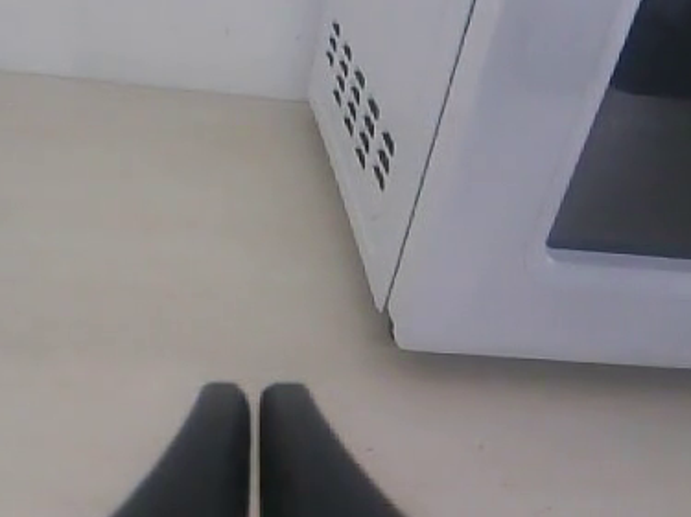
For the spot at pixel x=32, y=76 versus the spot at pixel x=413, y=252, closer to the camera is the spot at pixel x=413, y=252.
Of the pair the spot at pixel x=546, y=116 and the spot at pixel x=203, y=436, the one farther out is the spot at pixel x=546, y=116.
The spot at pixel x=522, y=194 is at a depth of thirty-nine centimetres.
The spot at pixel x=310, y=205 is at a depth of fifty-six centimetres.
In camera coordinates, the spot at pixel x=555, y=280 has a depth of forty-two centimetres.
